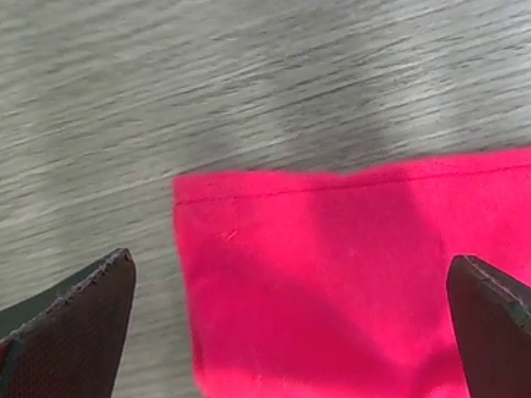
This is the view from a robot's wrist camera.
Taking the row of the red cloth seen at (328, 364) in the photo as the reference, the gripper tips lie above it.
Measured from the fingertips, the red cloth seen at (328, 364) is 0.04 metres away.
